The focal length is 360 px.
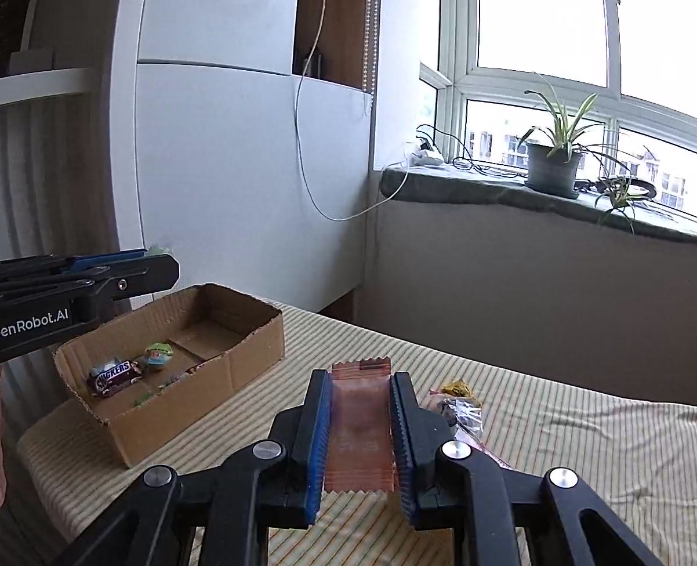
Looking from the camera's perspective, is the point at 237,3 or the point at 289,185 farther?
the point at 289,185

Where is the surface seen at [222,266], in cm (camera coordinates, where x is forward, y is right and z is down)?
(55.0, -20.2, -2.7)

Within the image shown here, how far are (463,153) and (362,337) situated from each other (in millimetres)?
1204

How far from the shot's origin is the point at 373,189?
88.5 cm

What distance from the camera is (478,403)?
363mm

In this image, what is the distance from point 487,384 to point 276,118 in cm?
52.9

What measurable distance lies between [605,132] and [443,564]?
1.56 meters

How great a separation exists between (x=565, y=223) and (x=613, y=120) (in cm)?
88.1

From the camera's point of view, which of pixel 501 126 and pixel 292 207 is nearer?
pixel 292 207

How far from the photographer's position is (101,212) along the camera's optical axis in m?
0.39

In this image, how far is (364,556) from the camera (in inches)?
8.02

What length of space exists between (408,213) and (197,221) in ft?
1.75

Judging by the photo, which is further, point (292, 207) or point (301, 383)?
point (292, 207)

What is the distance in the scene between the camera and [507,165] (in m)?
1.35

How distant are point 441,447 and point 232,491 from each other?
4.7 centimetres

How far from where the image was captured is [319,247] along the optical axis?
2.553 ft

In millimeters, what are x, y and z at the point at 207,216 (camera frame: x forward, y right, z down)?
(498, -210, -100)

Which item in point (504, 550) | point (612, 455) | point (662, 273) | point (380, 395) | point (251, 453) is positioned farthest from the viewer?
point (662, 273)

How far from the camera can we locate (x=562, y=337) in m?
0.73

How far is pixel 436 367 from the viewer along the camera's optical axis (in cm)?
42.9

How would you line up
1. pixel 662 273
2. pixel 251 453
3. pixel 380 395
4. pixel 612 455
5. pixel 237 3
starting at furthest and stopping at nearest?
pixel 662 273, pixel 237 3, pixel 612 455, pixel 380 395, pixel 251 453

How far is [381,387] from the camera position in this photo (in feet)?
0.37

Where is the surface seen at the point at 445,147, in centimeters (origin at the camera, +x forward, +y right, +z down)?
(134.2, 38.9, -55.4)
